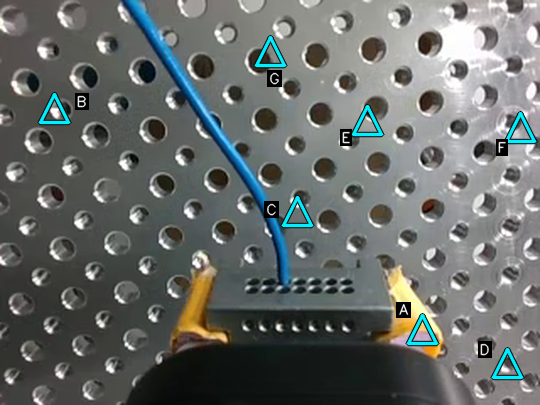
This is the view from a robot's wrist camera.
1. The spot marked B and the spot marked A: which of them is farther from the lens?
The spot marked B.
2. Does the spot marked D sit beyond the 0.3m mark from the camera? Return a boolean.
False
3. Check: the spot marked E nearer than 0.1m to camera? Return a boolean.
False
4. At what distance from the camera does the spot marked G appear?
0.179m.
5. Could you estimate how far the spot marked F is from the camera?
0.187m.
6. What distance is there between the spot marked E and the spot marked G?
0.042m.
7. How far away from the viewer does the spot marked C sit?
0.193m.
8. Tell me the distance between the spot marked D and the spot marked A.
0.127m.
